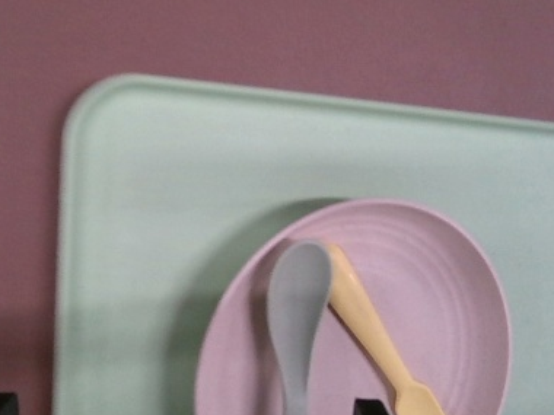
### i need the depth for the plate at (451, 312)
343 mm

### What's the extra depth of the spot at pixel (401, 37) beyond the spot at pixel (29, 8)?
82 mm

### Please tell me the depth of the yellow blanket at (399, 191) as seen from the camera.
There isn't a yellow blanket in this view.

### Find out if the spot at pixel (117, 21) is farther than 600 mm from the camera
Nope

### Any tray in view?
Yep

